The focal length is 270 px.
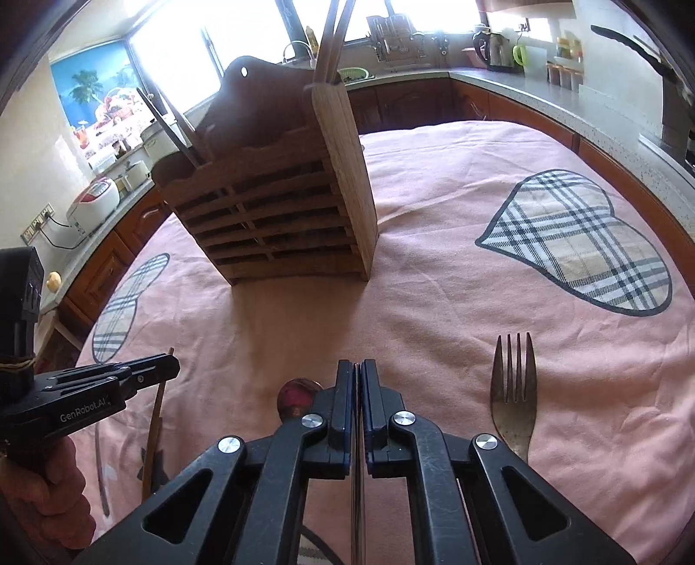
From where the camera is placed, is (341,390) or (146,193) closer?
(341,390)

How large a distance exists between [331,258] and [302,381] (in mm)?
90

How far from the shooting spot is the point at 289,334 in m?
0.182

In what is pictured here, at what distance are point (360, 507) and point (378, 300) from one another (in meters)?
0.129

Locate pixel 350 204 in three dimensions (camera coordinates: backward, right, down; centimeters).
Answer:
(-15.8, -0.1, -5.7)

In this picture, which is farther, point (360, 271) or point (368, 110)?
point (368, 110)

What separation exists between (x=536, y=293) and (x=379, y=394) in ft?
0.437

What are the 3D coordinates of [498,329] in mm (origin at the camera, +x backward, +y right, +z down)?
(-141, 87, 19)

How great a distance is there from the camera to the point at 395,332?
0.161 meters

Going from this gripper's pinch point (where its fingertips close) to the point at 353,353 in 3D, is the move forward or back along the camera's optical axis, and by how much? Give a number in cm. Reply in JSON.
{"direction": "forward", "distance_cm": 3.0}

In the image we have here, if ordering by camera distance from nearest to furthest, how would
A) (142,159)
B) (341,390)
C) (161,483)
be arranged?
(341,390)
(161,483)
(142,159)

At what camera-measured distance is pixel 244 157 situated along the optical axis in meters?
0.132

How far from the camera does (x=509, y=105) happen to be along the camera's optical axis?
46.9cm

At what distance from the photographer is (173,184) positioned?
153mm

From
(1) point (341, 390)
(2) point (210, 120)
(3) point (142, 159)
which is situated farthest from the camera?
(3) point (142, 159)

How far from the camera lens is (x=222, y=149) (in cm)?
13.3

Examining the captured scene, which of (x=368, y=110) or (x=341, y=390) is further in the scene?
(x=368, y=110)

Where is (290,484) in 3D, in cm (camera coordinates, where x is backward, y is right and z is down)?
(-4.7, -1.4, 4.1)

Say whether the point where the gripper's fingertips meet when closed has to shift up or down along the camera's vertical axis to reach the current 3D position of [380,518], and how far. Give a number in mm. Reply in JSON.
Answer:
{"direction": "down", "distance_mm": 69}

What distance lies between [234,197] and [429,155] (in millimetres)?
265

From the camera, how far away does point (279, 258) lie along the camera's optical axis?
0.658 feet

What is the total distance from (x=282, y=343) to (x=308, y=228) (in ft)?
0.261

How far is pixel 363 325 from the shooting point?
0.560 feet

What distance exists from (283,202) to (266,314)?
0.087 metres

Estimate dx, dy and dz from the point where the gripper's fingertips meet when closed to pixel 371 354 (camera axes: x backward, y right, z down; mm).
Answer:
(-26, 10, -3)

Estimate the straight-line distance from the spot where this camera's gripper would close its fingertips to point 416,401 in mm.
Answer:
37

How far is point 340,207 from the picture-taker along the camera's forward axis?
15.3 cm
